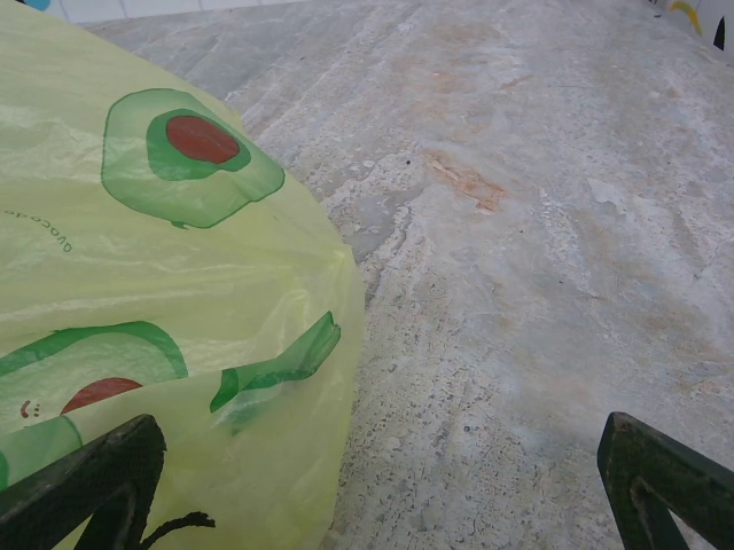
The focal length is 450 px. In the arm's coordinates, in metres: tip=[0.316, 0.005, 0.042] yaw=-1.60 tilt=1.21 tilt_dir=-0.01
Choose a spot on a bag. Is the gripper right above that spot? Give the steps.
Bag: at (172, 264)
Going straight down, the gripper lands at: (389, 493)
Offset right in the image ~ -0.054 m
Offset up in the image ~ 0.043 m
Image right, in the arm's axes = (cos(yaw), sin(yaw)) = (cos(-1.60), sin(-1.60)) = (-0.029, -1.000)
Image up, in the arm's axes = (-sin(yaw), cos(yaw)) = (1.000, -0.029)
Move = offset right * image right + offset up * image up = -0.054 * (-0.029, -1.000) + 0.043 * (1.000, -0.029) = (0.045, 0.053) m
New position = tip + move = (0.316, 0.005) + (0.045, 0.053) = (0.361, 0.058) m
Length of the move = sqrt(0.045**2 + 0.053**2) = 0.070 m
Lined up (within 0.02 m)? 0.070 >= 0.02, so no
